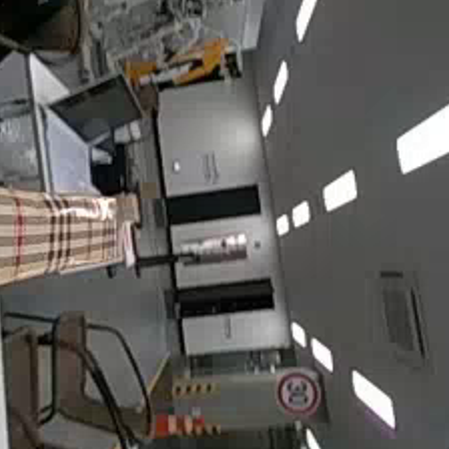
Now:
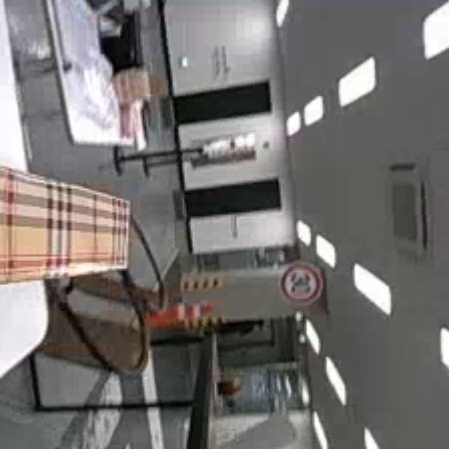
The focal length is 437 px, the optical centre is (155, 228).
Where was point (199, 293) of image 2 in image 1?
[192, 399]
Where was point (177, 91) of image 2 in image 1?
[169, 192]
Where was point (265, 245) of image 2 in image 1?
[260, 346]
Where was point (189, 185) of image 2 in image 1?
[181, 284]
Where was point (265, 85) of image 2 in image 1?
[254, 188]
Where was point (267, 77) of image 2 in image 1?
[255, 181]
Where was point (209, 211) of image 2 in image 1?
[201, 310]
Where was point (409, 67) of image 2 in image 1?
[388, 181]
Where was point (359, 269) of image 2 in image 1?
[358, 377]
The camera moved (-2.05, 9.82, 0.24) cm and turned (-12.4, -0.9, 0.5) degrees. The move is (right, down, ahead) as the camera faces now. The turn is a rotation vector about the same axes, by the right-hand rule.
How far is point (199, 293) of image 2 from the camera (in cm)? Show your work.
Same point in image 1: (192, 399)
Lens distortion: small
Without the rotation = (192, 399) rotated by (12.4, 0.9, -0.5) degrees = (198, 297)
Parallax in y = 297 - 293 = 4 px, too small to triangulate
Depth by eye ~ 815.2 cm
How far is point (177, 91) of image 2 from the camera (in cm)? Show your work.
Same point in image 1: (169, 192)
Lens distortion: small
Without the rotation = (169, 192) rotated by (12.4, 0.9, -0.5) degrees = (176, 93)
Parallax in y = 93 - 91 = 2 px, too small to triangulate
Depth by eye ~ 1033.8 cm
